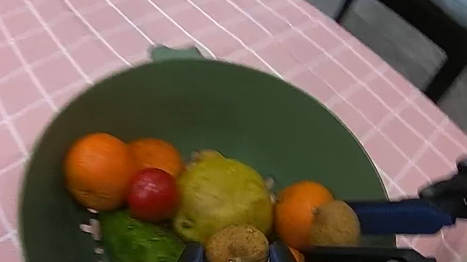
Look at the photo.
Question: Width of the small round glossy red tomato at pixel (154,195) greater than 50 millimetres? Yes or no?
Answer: No.

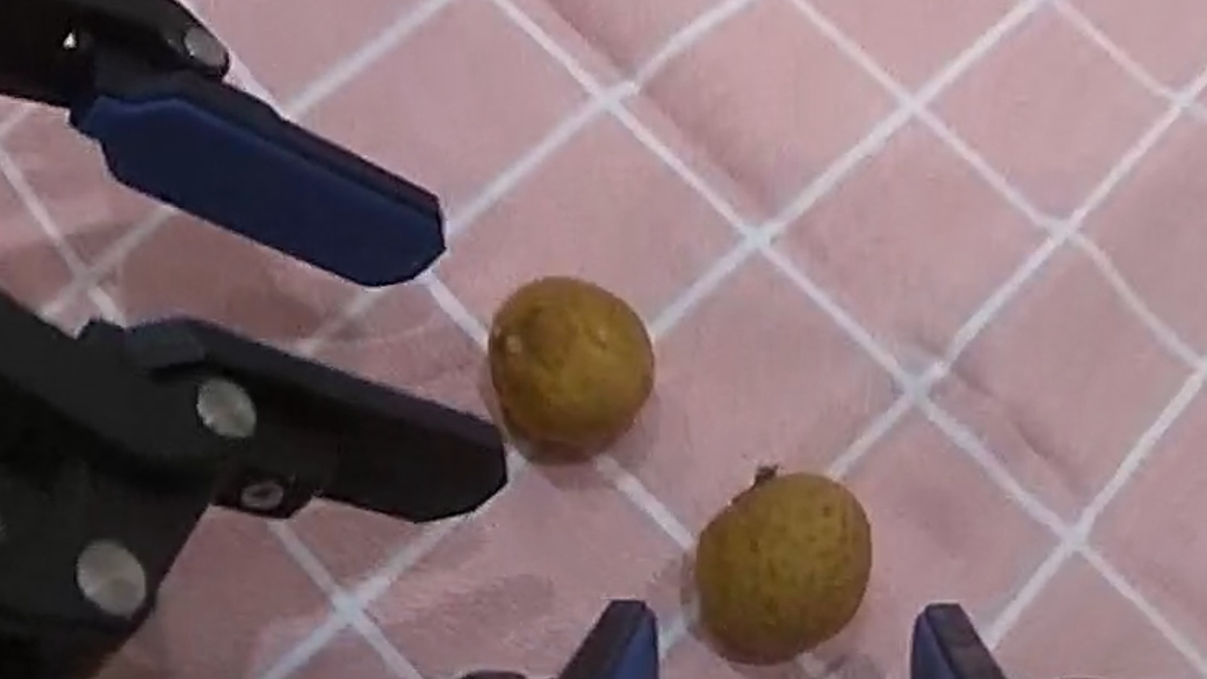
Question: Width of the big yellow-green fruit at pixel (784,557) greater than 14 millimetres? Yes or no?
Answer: Yes.

